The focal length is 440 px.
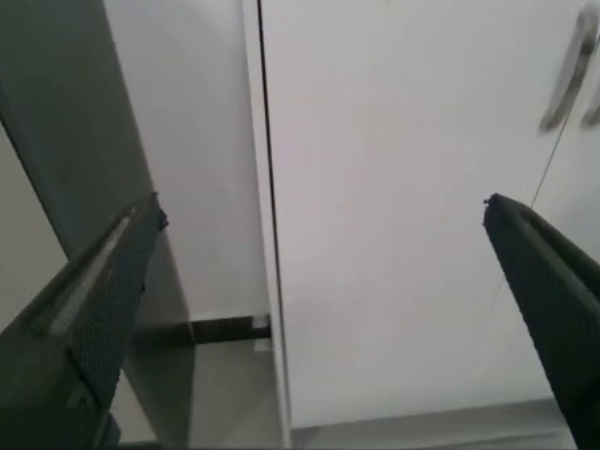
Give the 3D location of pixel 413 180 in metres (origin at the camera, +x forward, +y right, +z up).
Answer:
(0.356, 0.092, 0.036)

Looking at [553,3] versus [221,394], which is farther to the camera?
[221,394]

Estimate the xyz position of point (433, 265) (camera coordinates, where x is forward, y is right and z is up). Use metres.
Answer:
(0.417, 0.126, -0.039)

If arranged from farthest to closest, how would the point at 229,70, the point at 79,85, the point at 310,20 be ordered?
the point at 229,70 → the point at 79,85 → the point at 310,20

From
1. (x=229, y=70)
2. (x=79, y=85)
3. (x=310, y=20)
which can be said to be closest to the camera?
(x=310, y=20)

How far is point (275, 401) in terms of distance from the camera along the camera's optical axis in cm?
59.8

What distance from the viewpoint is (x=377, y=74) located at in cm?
29.7

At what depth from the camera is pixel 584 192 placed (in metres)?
0.391

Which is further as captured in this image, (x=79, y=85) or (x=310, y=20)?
(x=79, y=85)

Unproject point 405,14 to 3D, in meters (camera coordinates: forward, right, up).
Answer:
(0.274, 0.066, 0.133)

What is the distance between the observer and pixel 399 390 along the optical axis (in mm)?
552

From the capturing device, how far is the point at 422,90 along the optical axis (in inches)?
12.16

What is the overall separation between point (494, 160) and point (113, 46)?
16.45 inches

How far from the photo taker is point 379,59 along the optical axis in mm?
291

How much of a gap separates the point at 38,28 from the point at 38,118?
0.240 feet

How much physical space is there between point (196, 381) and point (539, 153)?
522 mm

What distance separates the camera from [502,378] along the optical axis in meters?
0.559

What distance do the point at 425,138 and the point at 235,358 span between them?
1.496 ft

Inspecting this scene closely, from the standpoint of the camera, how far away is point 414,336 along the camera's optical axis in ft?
1.581

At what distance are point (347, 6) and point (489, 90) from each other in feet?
0.405

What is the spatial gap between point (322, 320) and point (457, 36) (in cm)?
28.5

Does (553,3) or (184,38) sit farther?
(184,38)

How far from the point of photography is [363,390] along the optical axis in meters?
0.547
